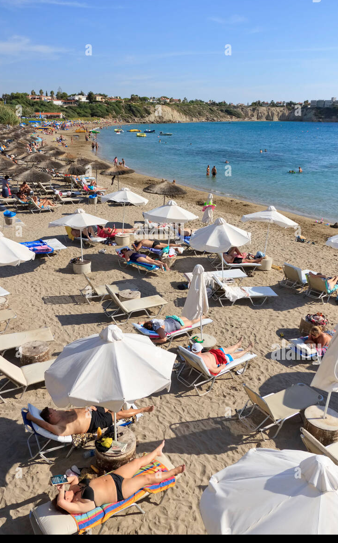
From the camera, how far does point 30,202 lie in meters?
17.3

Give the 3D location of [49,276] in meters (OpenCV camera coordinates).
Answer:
(-3.33, 0.13, 10.25)

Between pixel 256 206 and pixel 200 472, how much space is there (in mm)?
19301

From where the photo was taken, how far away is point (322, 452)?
15.4 feet

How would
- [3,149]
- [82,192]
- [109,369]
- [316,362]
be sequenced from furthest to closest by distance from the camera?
[3,149], [82,192], [316,362], [109,369]

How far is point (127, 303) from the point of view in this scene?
8.31 m

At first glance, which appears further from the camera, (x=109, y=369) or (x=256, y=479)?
(x=109, y=369)

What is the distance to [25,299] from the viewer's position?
348 inches

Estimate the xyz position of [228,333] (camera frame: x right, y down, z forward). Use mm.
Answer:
(1251, 1281, 7911)

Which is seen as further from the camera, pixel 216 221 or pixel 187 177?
pixel 187 177

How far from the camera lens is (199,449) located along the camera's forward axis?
5.15m

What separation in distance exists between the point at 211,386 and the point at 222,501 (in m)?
3.29

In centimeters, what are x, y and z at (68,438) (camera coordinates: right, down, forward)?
(-130, 214, 488)

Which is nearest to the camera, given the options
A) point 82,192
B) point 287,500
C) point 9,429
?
point 287,500

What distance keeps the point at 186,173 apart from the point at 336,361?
32.1m

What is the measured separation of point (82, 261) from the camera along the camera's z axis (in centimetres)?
1054

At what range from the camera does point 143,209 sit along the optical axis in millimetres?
18327

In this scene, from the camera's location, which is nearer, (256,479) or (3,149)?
(256,479)

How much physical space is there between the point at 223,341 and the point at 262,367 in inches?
36.7

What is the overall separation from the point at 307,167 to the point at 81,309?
41513mm

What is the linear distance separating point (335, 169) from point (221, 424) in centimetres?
4341

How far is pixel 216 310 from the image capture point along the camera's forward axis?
29.3 ft

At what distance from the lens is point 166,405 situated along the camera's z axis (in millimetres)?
5948
